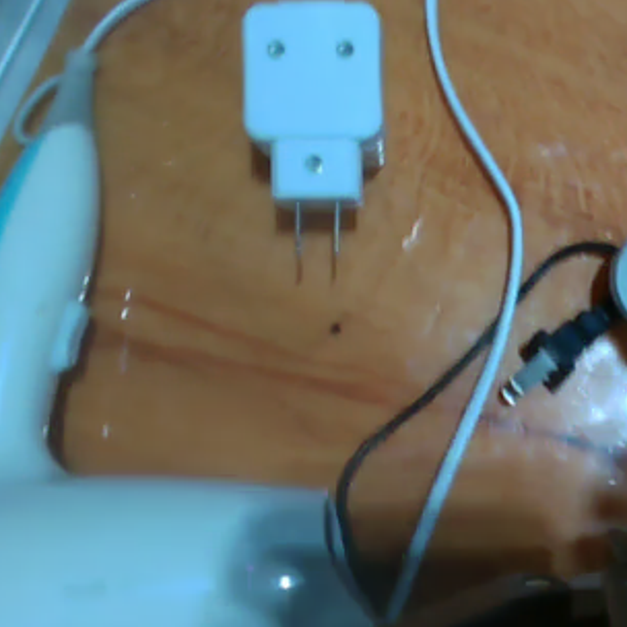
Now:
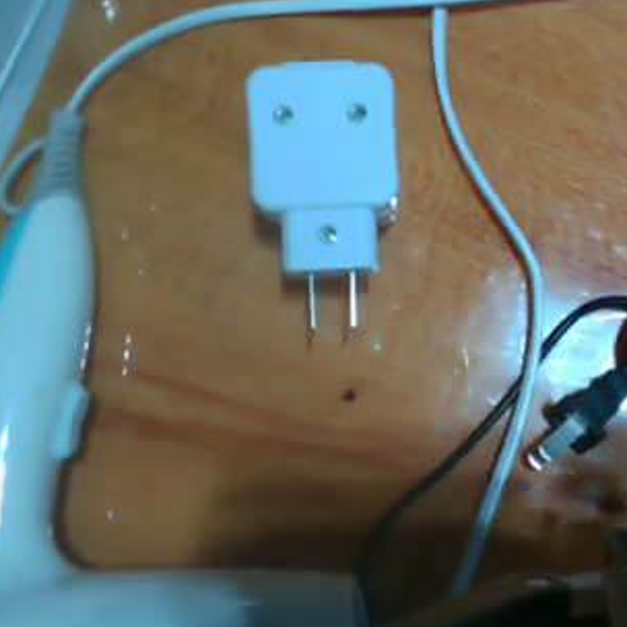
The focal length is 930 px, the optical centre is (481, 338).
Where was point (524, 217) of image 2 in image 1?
[508, 164]
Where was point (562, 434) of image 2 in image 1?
[534, 367]
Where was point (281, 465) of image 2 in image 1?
[267, 391]
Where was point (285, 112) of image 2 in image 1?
[278, 47]
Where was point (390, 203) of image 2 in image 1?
[376, 140]
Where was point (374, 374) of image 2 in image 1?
[359, 309]
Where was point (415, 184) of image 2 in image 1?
[405, 130]
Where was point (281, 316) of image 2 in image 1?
[274, 251]
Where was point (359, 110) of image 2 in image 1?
[347, 46]
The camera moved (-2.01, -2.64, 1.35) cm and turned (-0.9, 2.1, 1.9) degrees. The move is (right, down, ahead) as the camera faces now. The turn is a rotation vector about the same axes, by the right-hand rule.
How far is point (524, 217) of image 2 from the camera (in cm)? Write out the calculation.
Match in image 1: (508, 164)
Lens distortion: small
Without the rotation = (508, 164) rotated by (0.9, -2.1, -1.9) degrees = (468, 149)
Parallax in y = 149 - 217 = -68 px
Pixels from centre = 149 - 338 = -189 px
Depth = (focal length × move down - pixels from centre × move ahead) / parallax = (930 × (-2.64) - (-189) × 1.35) / (-68) = (-2455.2 - (-255.15)) / (-68) = -2200.05 / (-68) = 32.4 cm
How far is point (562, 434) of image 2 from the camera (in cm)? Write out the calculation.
Match in image 1: (534, 367)
Lens distortion: small
Without the rotation = (534, 367) rotated by (0.9, -2.1, -1.9) degrees = (501, 351)
Parallax in y = 351 - 434 = -83 px
Pixels from centre = 351 - 338 = 13 px
Depth = (focal length × move down - pixels from centre × move ahead) / parallax = (930 × (-2.64) - 13 × 1.35) / (-83) = (-2455.2 - 17.55) / (-83) = -2472.75 / (-83) = 29.8 cm
